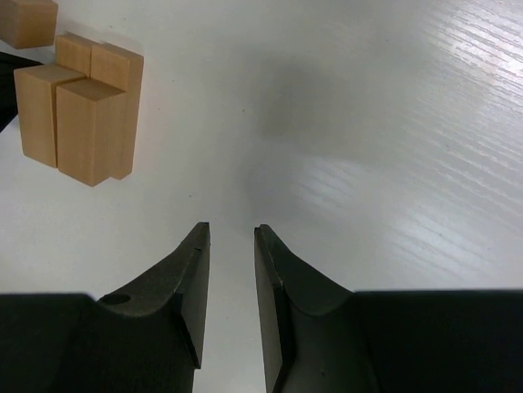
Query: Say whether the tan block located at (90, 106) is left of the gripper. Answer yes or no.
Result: yes
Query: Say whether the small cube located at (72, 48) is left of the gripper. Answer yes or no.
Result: yes
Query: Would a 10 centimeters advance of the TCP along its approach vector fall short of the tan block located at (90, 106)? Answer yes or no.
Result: no
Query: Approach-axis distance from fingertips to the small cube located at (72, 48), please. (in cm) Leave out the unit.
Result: 10
